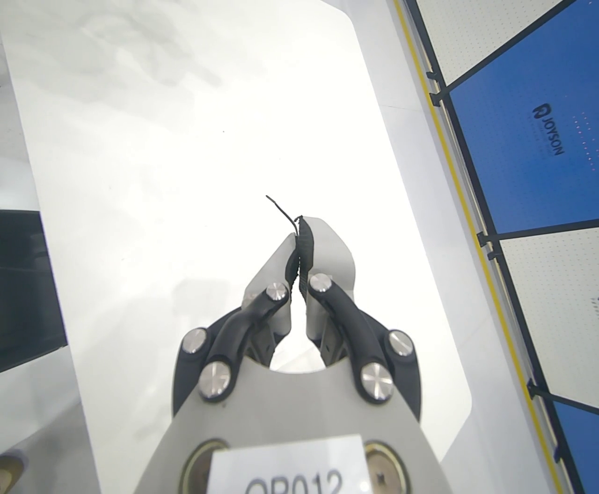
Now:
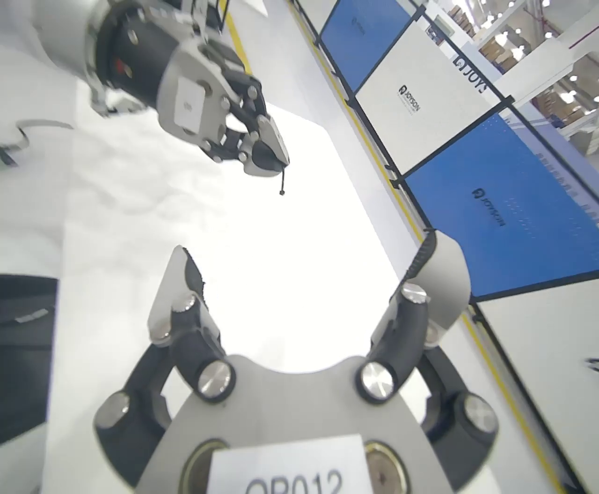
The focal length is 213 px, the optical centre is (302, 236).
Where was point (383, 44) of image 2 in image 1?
out of view
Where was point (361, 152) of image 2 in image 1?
[397, 55]
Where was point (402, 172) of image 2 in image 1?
[448, 82]
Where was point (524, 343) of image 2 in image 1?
[539, 280]
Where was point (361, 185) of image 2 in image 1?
[391, 102]
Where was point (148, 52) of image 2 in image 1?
out of view
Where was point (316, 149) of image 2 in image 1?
[334, 53]
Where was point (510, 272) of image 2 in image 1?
[550, 210]
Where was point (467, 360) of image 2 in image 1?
[474, 292]
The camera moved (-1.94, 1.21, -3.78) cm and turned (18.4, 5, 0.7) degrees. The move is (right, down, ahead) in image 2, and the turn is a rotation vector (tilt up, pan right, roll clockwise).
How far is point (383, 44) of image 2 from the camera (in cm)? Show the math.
Match in image 1: out of view, so can't triangulate
Depth by eye: about 252.3 cm
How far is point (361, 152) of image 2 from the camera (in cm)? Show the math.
Match in image 1: (397, 55)
Lens distortion: small
Without the rotation = (397, 55) rotated by (-18.4, -5, -0.7) degrees = (360, 153)
Disparity in x = 360 - 361 = -1 px, too small to triangulate
Depth by eye: about 240.6 cm
